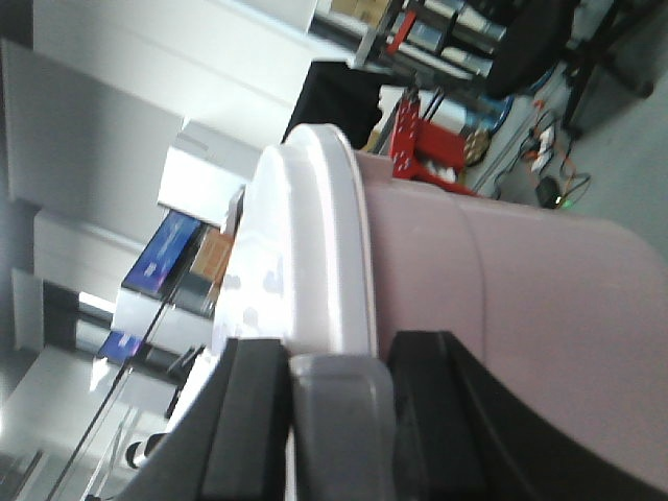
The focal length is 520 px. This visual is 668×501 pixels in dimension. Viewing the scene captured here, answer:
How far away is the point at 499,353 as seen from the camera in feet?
0.500

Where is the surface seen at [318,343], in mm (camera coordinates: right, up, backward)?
(-3, -24, -113)

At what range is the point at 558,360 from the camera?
15.6cm

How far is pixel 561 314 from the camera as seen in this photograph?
160mm

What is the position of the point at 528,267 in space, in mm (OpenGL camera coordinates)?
(62, -11, -165)

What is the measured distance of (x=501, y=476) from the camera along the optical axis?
71mm

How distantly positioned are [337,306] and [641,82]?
193.3 centimetres

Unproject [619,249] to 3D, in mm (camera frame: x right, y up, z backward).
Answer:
(102, -6, -185)

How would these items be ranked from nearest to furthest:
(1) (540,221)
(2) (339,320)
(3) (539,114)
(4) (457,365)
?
(4) (457,365)
(2) (339,320)
(1) (540,221)
(3) (539,114)

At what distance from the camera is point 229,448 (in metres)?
0.078

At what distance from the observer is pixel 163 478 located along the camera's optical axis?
0.239 feet

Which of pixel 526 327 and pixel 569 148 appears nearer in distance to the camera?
pixel 526 327

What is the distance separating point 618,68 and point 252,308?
2.009 m

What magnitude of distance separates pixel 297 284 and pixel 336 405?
0.103 feet

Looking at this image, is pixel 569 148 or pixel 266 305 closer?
pixel 266 305

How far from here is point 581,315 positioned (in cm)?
16.3

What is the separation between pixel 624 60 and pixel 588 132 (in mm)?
272

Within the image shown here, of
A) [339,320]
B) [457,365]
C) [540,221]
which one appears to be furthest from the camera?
[540,221]

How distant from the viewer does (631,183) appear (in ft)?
5.153

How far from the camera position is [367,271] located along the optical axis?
129mm

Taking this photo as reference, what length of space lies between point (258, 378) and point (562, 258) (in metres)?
0.120

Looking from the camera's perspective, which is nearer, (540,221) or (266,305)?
(266,305)

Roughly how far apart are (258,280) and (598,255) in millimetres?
117
